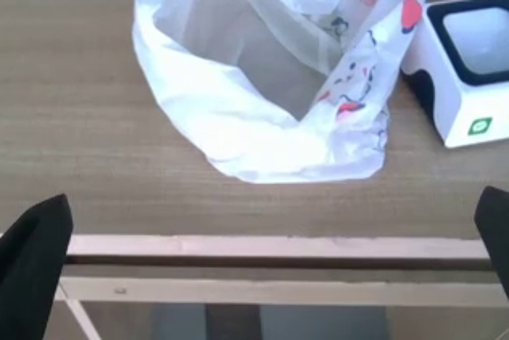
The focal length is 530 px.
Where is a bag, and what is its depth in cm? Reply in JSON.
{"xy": [281, 12], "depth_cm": 52.5}
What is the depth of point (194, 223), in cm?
40.0
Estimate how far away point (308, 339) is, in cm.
110.9
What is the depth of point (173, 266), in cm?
49.3
